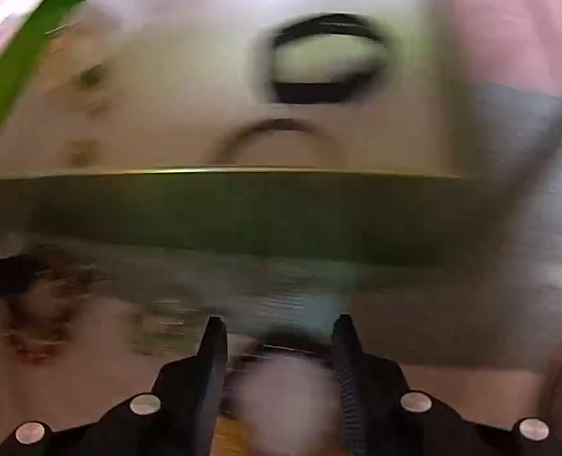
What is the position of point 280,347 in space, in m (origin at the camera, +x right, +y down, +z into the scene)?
(0.000, 0.050, 0.165)

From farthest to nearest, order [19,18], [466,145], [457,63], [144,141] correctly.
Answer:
[19,18] → [144,141] → [457,63] → [466,145]

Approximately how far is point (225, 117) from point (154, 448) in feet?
0.621

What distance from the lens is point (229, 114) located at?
0.735ft

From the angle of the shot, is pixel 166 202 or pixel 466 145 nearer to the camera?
pixel 166 202

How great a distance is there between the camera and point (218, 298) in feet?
0.591

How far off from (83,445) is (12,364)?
17.2 cm

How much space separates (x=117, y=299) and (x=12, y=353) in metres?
0.085

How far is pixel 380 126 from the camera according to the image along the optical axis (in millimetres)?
198

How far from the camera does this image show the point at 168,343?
17.6cm

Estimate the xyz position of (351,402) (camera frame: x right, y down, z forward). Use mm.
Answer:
(16, 40, 85)

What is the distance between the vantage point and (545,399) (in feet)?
0.421

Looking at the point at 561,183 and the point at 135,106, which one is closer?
the point at 561,183

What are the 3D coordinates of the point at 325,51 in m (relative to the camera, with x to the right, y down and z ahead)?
(0.027, -0.108, 0.228)

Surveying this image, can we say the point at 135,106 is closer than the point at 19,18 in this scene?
Yes

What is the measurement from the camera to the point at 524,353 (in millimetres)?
139

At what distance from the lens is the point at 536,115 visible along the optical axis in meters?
0.180

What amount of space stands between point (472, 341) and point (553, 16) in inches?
8.99

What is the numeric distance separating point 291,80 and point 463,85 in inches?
3.93

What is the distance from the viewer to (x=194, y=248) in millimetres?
190

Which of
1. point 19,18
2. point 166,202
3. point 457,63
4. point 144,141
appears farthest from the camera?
point 19,18

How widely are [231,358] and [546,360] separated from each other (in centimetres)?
13.7

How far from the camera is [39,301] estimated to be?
0.202m
